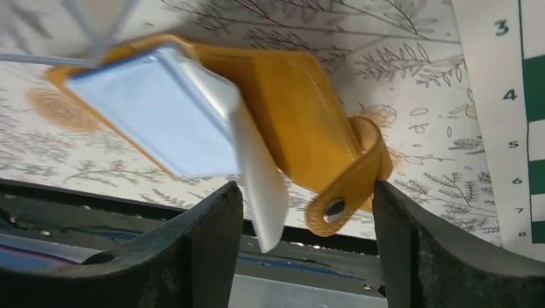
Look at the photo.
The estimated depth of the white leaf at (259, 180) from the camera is 16 centimetres.
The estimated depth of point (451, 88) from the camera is 16 centimetres.
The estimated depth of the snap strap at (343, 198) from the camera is 15 centimetres.
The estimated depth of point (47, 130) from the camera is 26 centimetres.
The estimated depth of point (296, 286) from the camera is 46 centimetres.
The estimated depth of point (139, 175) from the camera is 29 centimetres.
